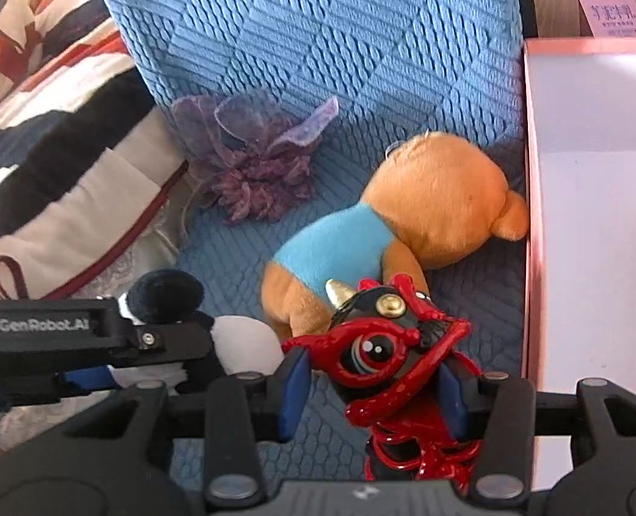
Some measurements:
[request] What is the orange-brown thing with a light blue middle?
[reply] It's a plush toy lying on the cloth.
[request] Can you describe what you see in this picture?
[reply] A black gripper holds a shiny red and black figure over a blue textured cloth, with plush toys, a purple flower-like decoration, a striped fabric and an open pink-edged box around it.
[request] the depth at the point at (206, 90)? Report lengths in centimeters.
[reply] 42.6 cm
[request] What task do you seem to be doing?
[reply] Probably putting toys in a box.
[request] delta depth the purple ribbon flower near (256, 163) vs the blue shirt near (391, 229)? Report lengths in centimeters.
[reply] 14.5 cm
